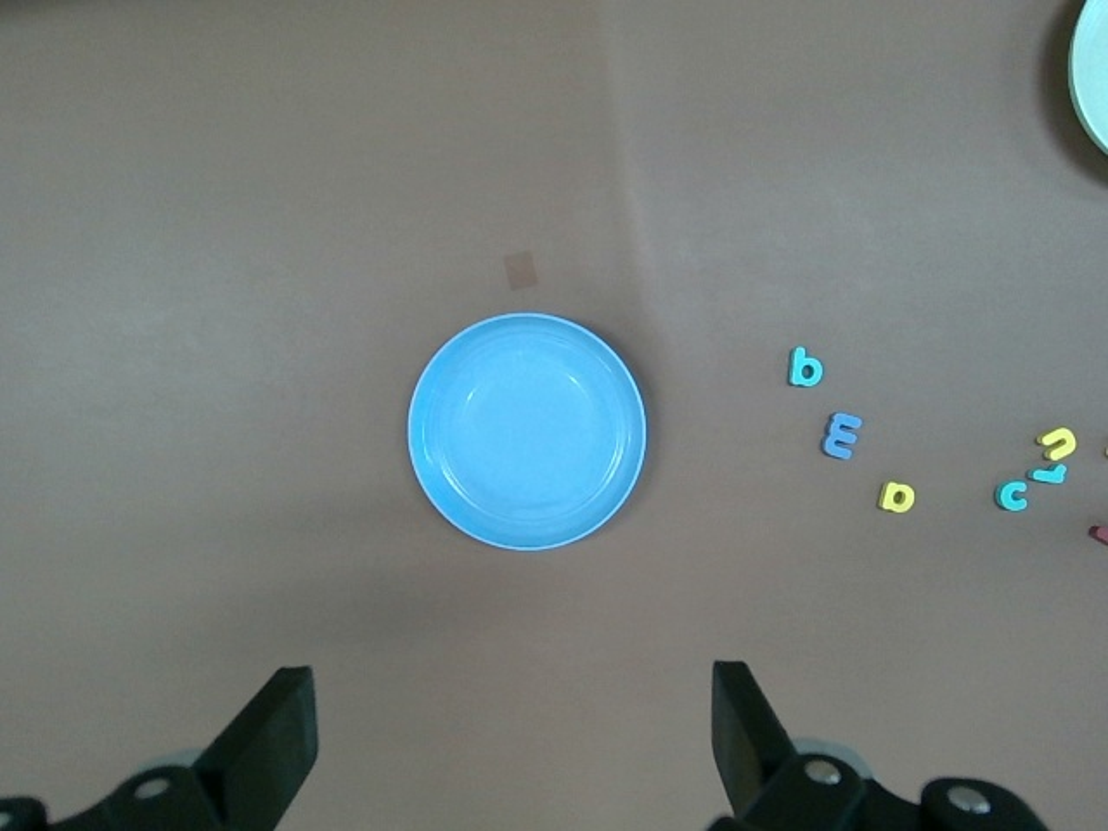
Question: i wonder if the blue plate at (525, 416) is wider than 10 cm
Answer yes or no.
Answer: yes

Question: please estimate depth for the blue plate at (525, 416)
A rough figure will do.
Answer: roughly 57 cm

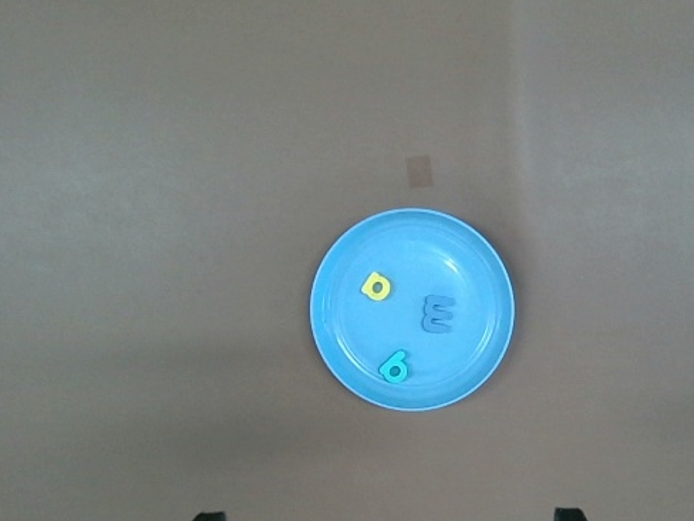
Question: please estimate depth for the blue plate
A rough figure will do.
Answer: roughly 55 cm

